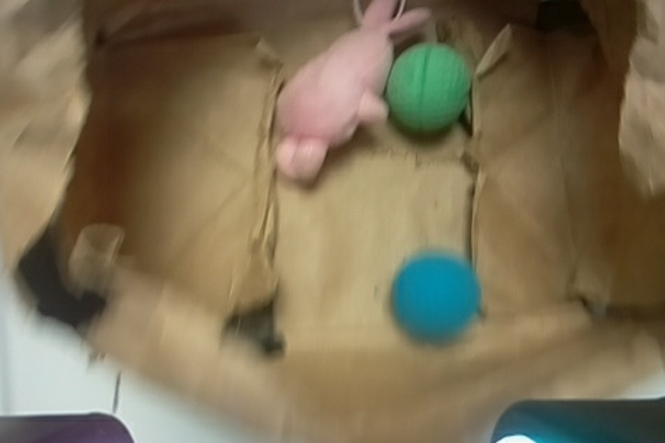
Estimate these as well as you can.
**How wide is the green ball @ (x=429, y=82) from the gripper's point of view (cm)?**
3.8 cm

